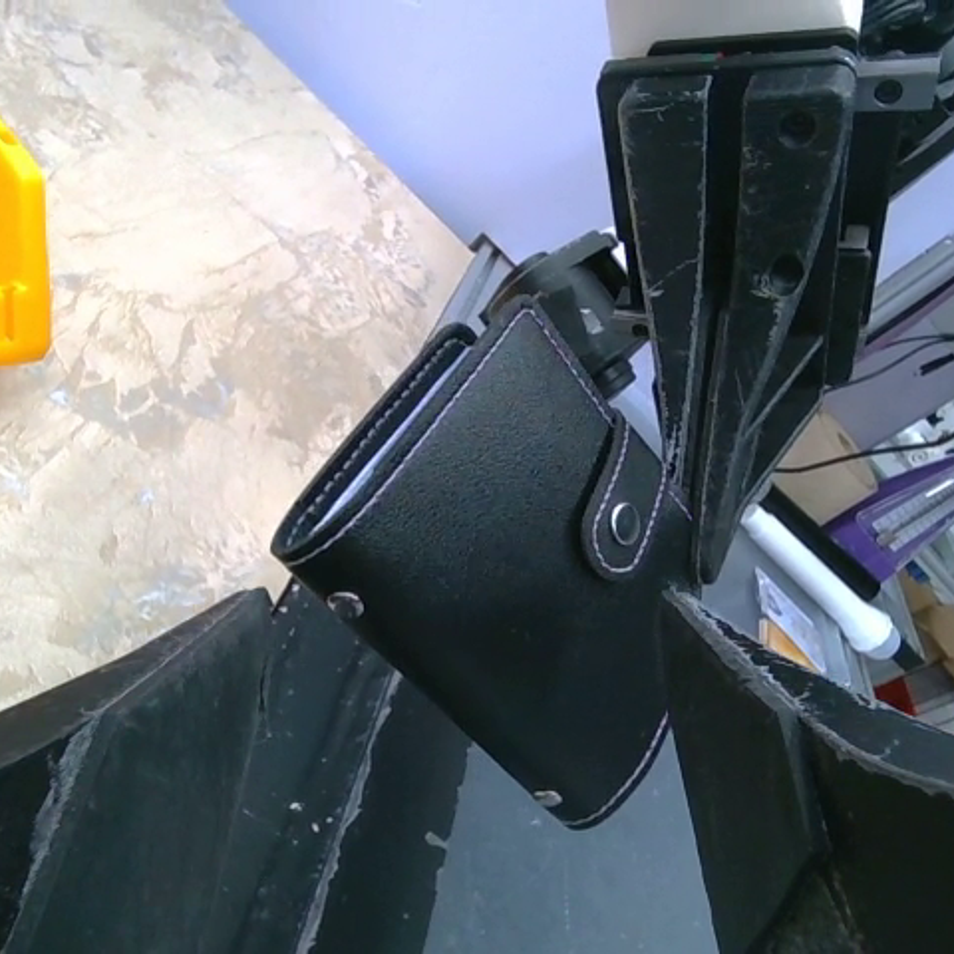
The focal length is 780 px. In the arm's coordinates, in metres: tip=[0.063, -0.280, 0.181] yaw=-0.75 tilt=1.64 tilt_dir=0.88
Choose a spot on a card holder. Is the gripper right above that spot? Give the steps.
Card holder: pixel (487, 531)
Where the gripper would land: (445, 622)
Gap right in the picture ≈ 0.001 m
Gap up in the picture ≈ 0.016 m
Picture right, in the arm's axes = (cos(yaw), sin(yaw)) = (cos(-0.75), sin(-0.75)) = (0.732, -0.682)
Picture up, in the arm's axes = (-sin(yaw), cos(yaw)) = (0.682, 0.732)
Move = gap right · picture right + gap up · picture up = 0.001 · (0.732, -0.682) + 0.016 · (0.682, 0.732) = (0.012, 0.011) m
Goal = tip + move = (0.063, -0.280) + (0.012, 0.011) = (0.075, -0.269) m
Distance to move = √(0.012² + 0.011²) = 0.016 m
Lined up (within 0.02 m)? 0.016 < 0.02, so yes
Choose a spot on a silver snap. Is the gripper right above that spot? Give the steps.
Silver snap: pixel (625, 521)
Where the gripper would land: (445, 622)
Gap right in the picture ≈ 0.032 m
Gap up in the picture ≈ 0.030 m
Picture right, in the arm's axes = (cos(yaw), sin(yaw)) = (cos(-0.75), sin(-0.75)) = (0.732, -0.682)
Picture up, in the arm's axes = (-sin(yaw), cos(yaw)) = (0.682, 0.732)
Move = gap right · picture right + gap up · picture up = 0.032 · (0.732, -0.682) + 0.030 · (0.682, 0.732) = (0.044, 0.000) m
Goal = tip + move = (0.063, -0.280) + (0.044, 0.000) = (0.107, -0.280) m
Distance to move = √(0.044² + 0.000²) = 0.044 m
Lined up (within 0.02 m)? 0.044 ≥ 0.02, so no
